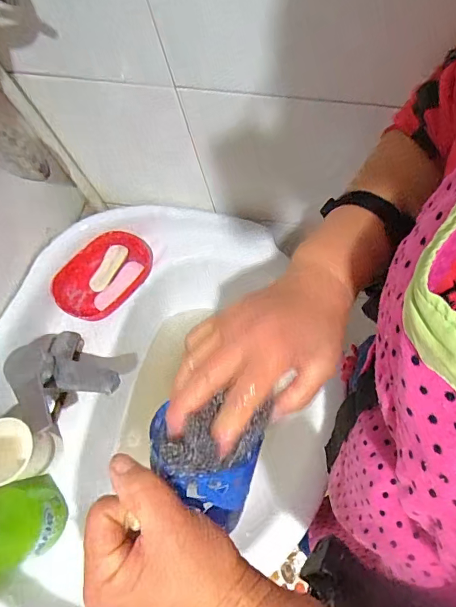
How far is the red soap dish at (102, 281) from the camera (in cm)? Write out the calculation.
Edges: (139, 236), (64, 312)
Real size ≈ 15.9 cm
Size in pixels = √((139 - 64)² + (312 - 236)²) = 107 px
Focal length ≈ 440 px
Distance from the camera = focal length · real size / size in pixels = 440 · 15.9 / 107 = 65.4 cm
